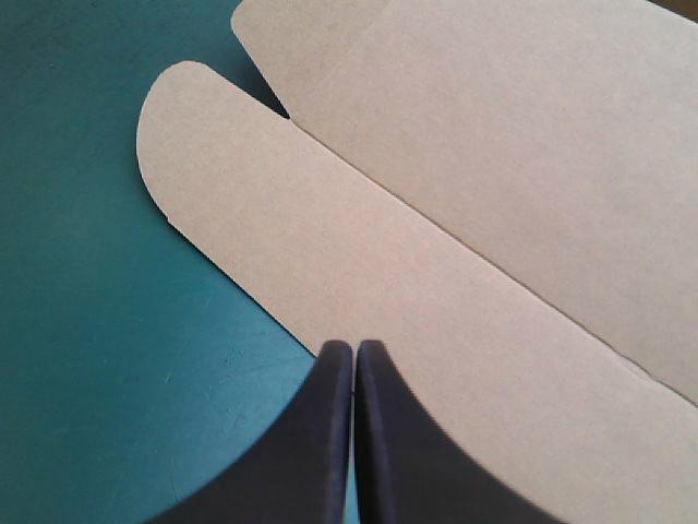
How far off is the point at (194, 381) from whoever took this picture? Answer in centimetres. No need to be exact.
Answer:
It's about 27 centimetres away.
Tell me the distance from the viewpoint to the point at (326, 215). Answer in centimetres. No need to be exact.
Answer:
I'd say 33 centimetres.
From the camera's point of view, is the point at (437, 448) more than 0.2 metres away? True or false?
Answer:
false
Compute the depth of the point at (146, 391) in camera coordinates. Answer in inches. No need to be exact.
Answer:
That's 10 inches.
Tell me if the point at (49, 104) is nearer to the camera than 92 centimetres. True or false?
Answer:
true
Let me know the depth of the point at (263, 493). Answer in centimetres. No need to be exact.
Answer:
About 6 centimetres from the camera.
